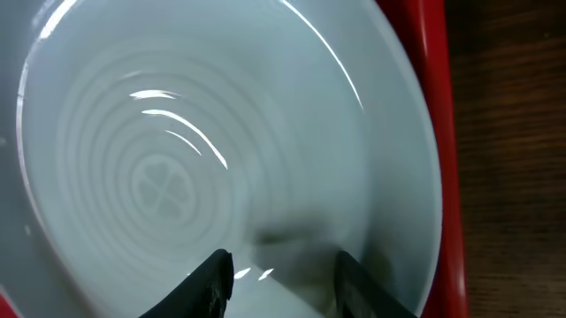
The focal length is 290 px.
Q1. Give me the depth of pixel <502, 181>. I need it in inches. A rough figure will do. Number only.
A1. 3

Q2. Who's farther from the camera here, pixel <93, 282> or pixel <507, 286>?
A2. pixel <93, 282>

Q3. Is it pixel <446, 289> or pixel <162, 267> that's closer to the camera?
A3. pixel <446, 289>

Q4. depth check: pixel <110, 238> beyond pixel <434, 271>?
A4. yes

Q5. Please compute the straight-line distance between pixel <507, 286> and pixel <93, 282>. I need it in inches. A rough figure will do. Number only.
A5. 7

Q6. Measure pixel <434, 271> to pixel <110, 238>, straight line. I need it in inches. A rough figure will do. Number only.
A6. 5

